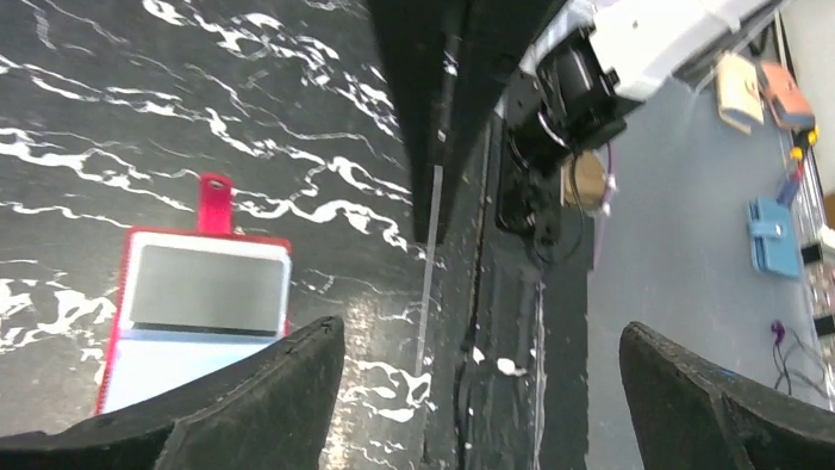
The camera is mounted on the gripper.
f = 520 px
The forward distance from the fingertips along the gripper's pointing direction to the red cover near (213,226) is 17 centimeters.
Lining my fingers up with the red cover near (213,226) takes a sideways move of 19 centimeters left.
